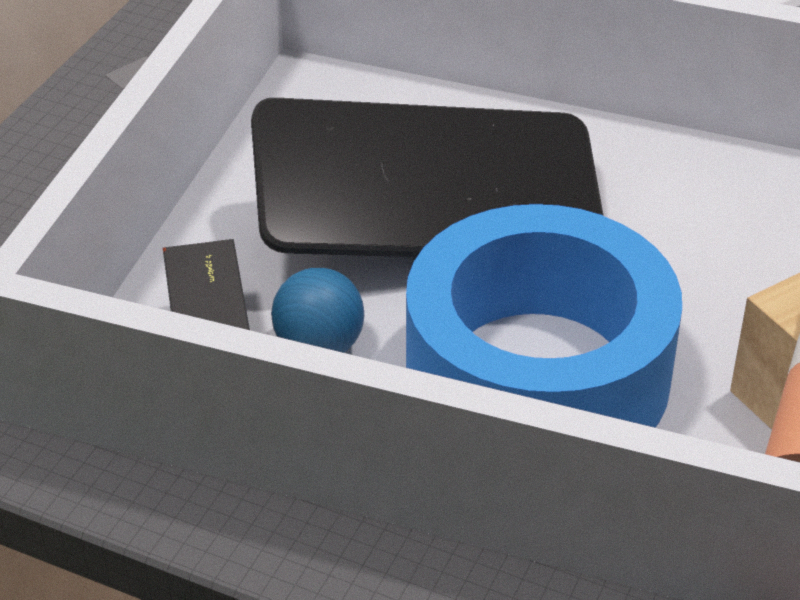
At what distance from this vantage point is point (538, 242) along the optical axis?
730mm

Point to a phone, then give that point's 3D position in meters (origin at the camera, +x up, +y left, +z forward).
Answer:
[406,171], at (0.058, -0.003, 0.773)

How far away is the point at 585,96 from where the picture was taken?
866 millimetres

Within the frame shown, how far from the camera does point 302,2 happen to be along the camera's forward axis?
2.907ft

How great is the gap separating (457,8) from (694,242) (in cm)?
17.3

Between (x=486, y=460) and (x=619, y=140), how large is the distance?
0.887 feet

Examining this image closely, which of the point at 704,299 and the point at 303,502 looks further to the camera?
the point at 704,299

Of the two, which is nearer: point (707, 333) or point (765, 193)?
point (707, 333)

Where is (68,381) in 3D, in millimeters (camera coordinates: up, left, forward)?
(-33, 133, 684)

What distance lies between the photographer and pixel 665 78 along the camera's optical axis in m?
0.84

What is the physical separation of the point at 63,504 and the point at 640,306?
0.24 meters

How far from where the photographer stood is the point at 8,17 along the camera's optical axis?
3.355 feet

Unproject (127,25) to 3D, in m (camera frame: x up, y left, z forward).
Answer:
(0.150, 0.149, 0.933)

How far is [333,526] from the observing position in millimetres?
675

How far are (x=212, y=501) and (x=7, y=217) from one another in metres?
0.21

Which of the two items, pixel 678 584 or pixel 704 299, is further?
pixel 704 299

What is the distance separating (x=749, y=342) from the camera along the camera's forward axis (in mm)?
697

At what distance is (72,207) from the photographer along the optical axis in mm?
708
